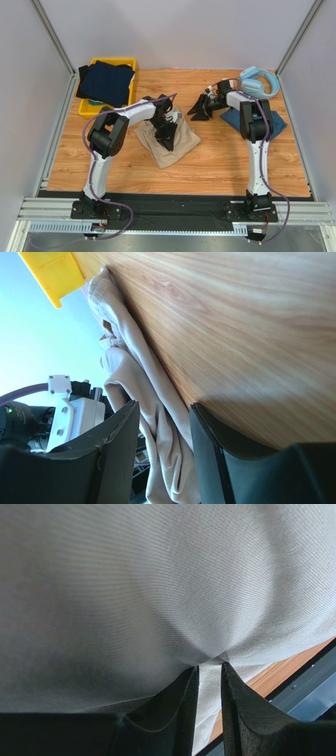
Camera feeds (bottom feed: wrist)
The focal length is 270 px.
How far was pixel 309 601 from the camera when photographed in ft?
0.469

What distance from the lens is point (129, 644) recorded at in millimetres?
114

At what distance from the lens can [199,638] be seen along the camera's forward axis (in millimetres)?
138

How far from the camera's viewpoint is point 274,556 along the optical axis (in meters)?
0.118

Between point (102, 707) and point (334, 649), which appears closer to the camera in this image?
point (102, 707)

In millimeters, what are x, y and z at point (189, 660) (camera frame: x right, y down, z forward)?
(13, 17, 152)

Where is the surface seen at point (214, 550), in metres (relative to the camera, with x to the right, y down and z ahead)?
(0.019, -0.032, 0.105)

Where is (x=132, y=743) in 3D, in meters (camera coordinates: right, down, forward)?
(-0.005, 0.016, 0.038)

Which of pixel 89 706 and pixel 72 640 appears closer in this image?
pixel 72 640

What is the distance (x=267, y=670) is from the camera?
0.794 feet

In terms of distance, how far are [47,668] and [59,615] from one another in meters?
0.024

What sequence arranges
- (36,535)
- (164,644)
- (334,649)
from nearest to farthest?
(36,535) < (164,644) < (334,649)

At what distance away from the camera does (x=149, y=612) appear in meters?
0.110

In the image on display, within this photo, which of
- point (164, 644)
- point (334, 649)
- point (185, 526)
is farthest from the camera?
point (334, 649)

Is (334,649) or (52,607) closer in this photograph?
(52,607)

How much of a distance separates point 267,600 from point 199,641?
0.140 ft

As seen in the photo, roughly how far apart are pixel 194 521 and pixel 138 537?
0.022 m

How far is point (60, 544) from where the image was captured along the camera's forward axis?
77 millimetres

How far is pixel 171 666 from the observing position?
0.146m

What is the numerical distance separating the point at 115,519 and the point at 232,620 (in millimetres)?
80

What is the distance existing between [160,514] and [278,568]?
0.218 ft

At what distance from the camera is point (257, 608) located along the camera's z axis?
140 millimetres

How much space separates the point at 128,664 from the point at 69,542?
60 mm
